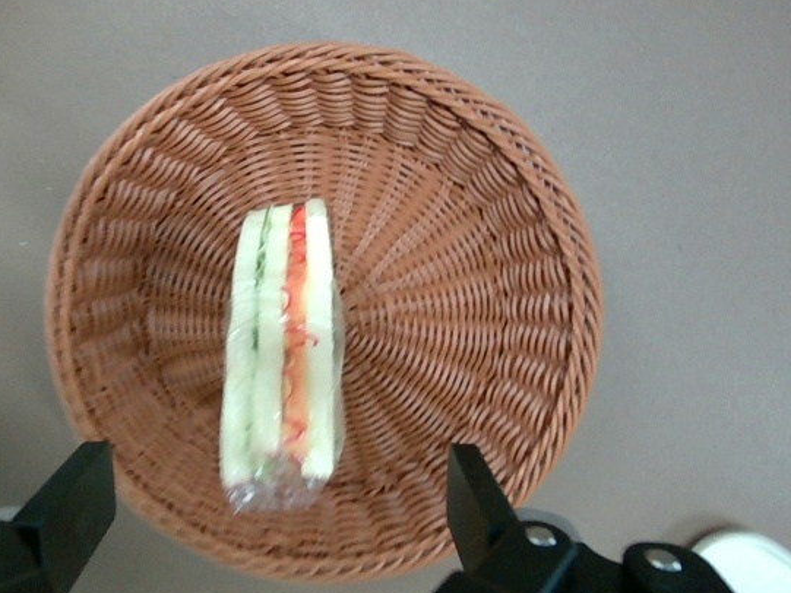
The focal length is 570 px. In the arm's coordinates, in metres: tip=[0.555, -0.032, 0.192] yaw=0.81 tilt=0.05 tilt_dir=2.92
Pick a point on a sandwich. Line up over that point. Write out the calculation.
Sandwich: at (281, 352)
Spot straight below the gripper: (303, 365)
Gap right in the image ≈ -0.011 m
Gap up in the image ≈ 0.004 m
Image right, in the arm's axes = (cos(yaw), sin(yaw)) = (cos(0.81), sin(0.81)) = (0.689, 0.724)
Image up, in the arm's axes = (-sin(yaw), cos(yaw)) = (-0.724, 0.689)
Move = gap right × image right + gap up × image up = -0.011 × (0.689, 0.724) + 0.004 × (-0.724, 0.689) = (-0.010, -0.005) m
Target = tip + move = (0.555, -0.032) + (-0.010, -0.005) = (0.545, -0.037) m
Distance to move = √((-0.010)² + (-0.005)²) = 0.011 m
Lined up before moving (within 0.02 m)? 0.011 < 0.02, so yes
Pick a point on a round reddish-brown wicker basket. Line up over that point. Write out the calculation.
Round reddish-brown wicker basket: at (470, 279)
Spot straight below the gripper: (303, 365)
Gap right in the image ≈ 0.092 m
Gap up in the image ≈ 0.025 m
Image right, in the arm's axes = (cos(yaw), sin(yaw)) = (cos(0.81), sin(0.81)) = (0.689, 0.724)
Image up, in the arm's axes = (-sin(yaw), cos(yaw)) = (-0.724, 0.689)
Move = gap right × image right + gap up × image up = 0.092 × (0.689, 0.724) + 0.025 × (-0.724, 0.689) = (0.045, 0.084) m
Target = tip + move = (0.555, -0.032) + (0.045, 0.084) = (0.600, 0.052) m
Distance to move = √(0.045² + 0.084²) = 0.095 m
Lined up before moving (within 0.02 m)? 0.095 ≥ 0.02, so no
